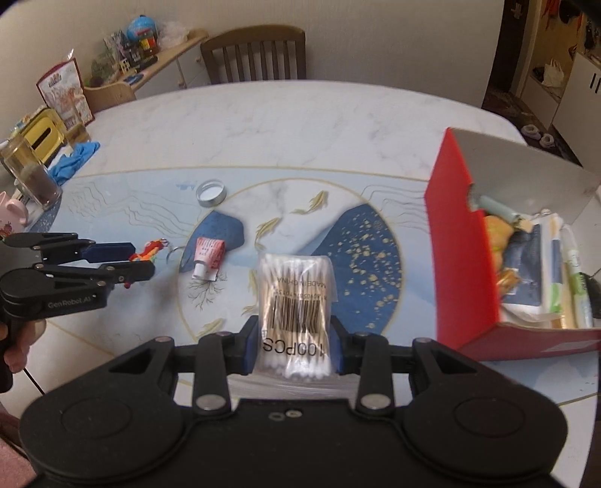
To grasp the cotton swab pack at (297, 287), the gripper must open about 4 centimeters.
Of the blue cloth at (67, 165) and the shoebox at (526, 178), nearest the camera position is the shoebox.
Tip to tip, the cotton swab pack at (297, 287) measures about 6 centimeters.
The camera sees the cotton swab pack at (297, 287) at a depth of 15 centimeters.
